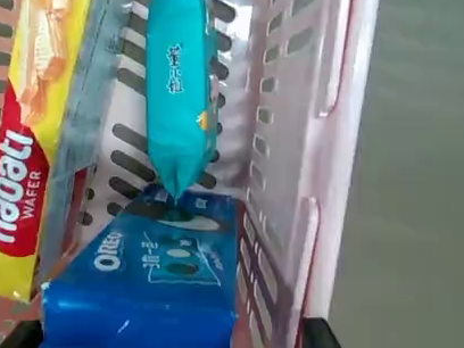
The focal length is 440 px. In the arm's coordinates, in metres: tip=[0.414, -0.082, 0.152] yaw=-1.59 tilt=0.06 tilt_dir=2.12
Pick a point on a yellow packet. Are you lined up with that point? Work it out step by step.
Yellow packet: at (31, 177)
Going straight down, the gripper lands at: (176, 322)
Gap right in the image ≈ -0.072 m
Gap up in the image ≈ 0.043 m
Image right, in the arm's axes = (cos(yaw), sin(yaw)) = (cos(-1.59), sin(-1.59)) = (-0.019, -1.000)
Image up, in the arm's axes = (-sin(yaw), cos(yaw)) = (1.000, -0.019)
Move = gap right · image right + gap up · image up = -0.072 · (-0.019, -1.000) + 0.043 · (1.000, -0.019) = (0.044, 0.071) m
New position = tip + move = (0.414, -0.082) + (0.044, 0.071) = (0.458, -0.011) m
Length of the move = √(0.044² + 0.071²) = 0.084 m
Lined up (within 0.02 m)? 0.084 ≥ 0.02, so no
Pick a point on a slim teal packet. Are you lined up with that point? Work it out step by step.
Slim teal packet: at (180, 35)
Going straight down, the gripper lands at: (176, 322)
Gap right in the image ≈ -0.005 m
Gap up in the image ≈ 0.113 m
Image right, in the arm's axes = (cos(yaw), sin(yaw)) = (cos(-1.59), sin(-1.59)) = (-0.019, -1.000)
Image up, in the arm's axes = (-sin(yaw), cos(yaw)) = (1.000, -0.019)
Move = gap right · image right + gap up · image up = -0.005 · (-0.019, -1.000) + 0.113 · (1.000, -0.019) = (0.113, 0.003) m
New position = tip + move = (0.414, -0.082) + (0.113, 0.003) = (0.527, -0.079) m
Length of the move = √(0.113² + 0.003²) = 0.113 m
Lined up (within 0.02 m)? 0.113 ≥ 0.02, so no
